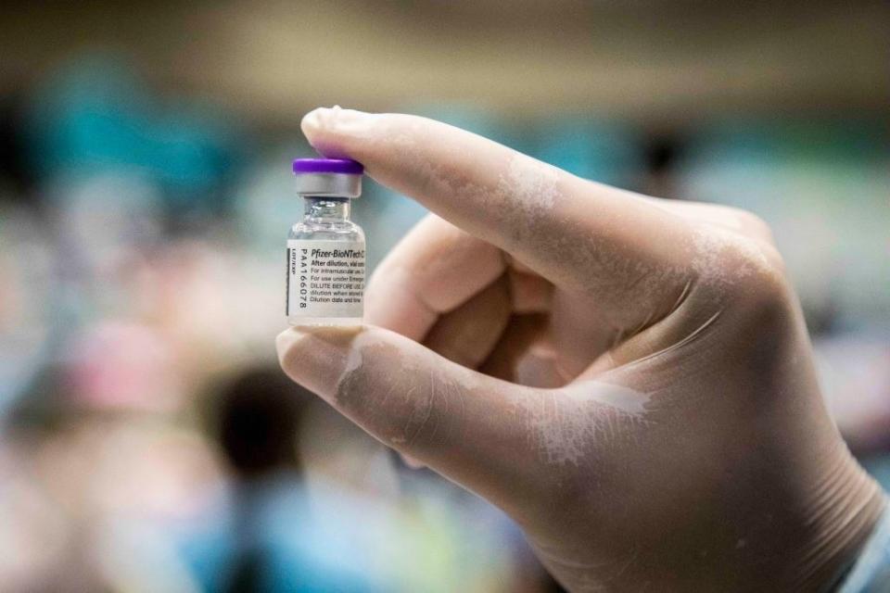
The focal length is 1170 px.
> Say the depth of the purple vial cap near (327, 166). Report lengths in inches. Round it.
About 10 inches.
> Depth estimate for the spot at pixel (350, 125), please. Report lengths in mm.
About 260 millimeters.
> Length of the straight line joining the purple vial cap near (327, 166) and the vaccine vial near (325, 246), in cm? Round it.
About 2 centimeters.
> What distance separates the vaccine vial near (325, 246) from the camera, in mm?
About 246 millimeters.
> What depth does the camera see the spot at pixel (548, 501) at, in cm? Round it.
About 26 centimeters.
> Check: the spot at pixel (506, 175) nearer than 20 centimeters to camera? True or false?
False.
